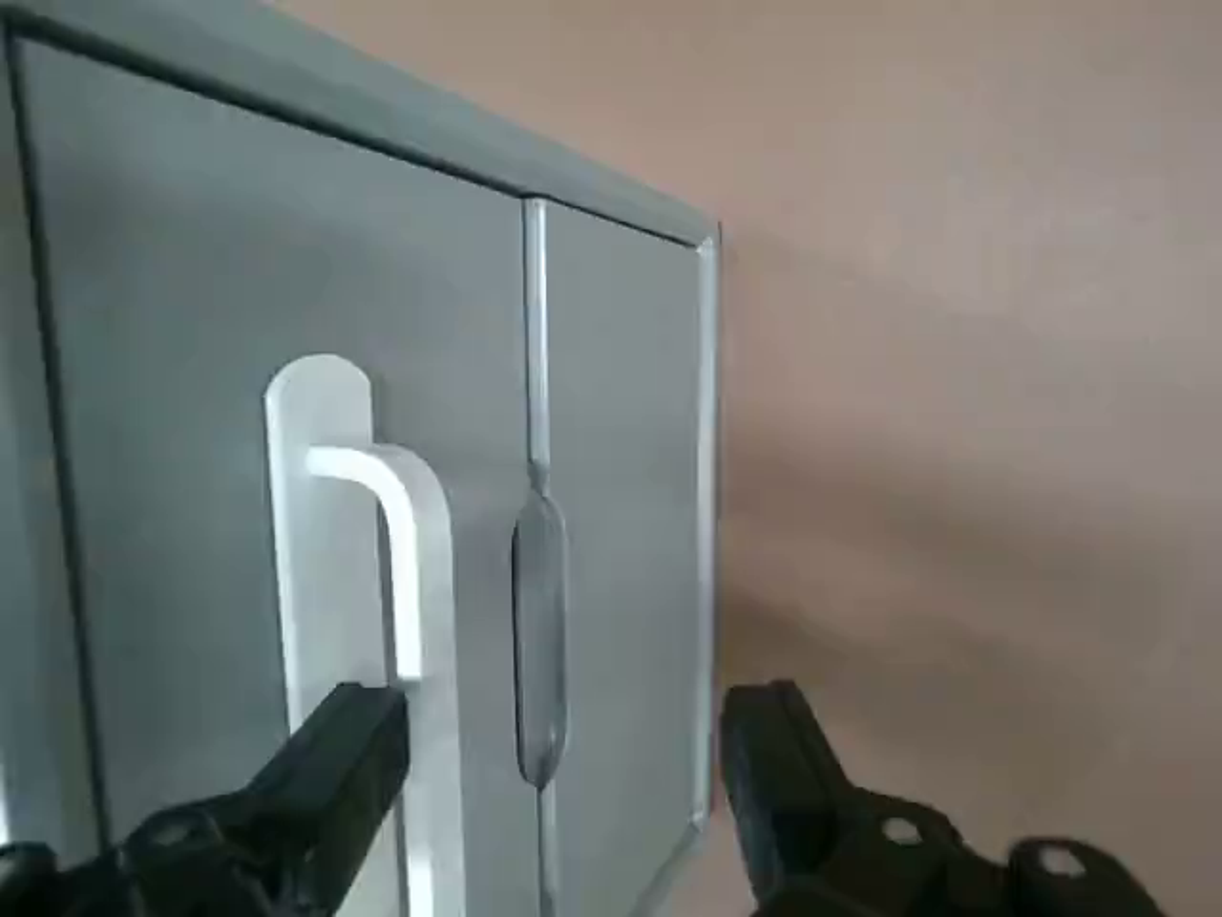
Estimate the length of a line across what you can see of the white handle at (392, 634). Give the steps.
Real size: about 3.9 cm
Endpoints: (284, 643), (453, 630)
Apparent size = sqrt((453 - 284)^2 + (643 - 630)^2) = 169 px
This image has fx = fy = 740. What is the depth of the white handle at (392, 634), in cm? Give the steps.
Distance = focal length * real size / apparent size = 740 * 3.9 / 169 = 17.1 cm
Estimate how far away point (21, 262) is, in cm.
12.0
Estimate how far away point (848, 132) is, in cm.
34.8
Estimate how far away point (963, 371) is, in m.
0.34
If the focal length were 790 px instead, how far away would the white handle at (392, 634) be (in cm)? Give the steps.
Distance = focal length * real size / apparent size = 790 * 3.9 / 169 = 18.2 cm
